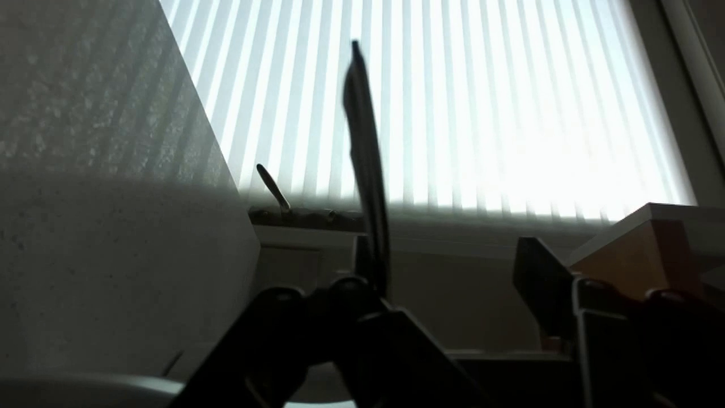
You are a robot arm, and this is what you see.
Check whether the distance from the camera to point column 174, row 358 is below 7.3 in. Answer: No
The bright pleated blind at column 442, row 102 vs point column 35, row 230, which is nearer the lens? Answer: point column 35, row 230
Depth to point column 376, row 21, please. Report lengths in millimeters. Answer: 1046
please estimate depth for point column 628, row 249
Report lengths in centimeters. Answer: 49
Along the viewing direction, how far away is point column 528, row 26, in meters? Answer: 1.08
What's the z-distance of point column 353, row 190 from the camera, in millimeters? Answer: 851
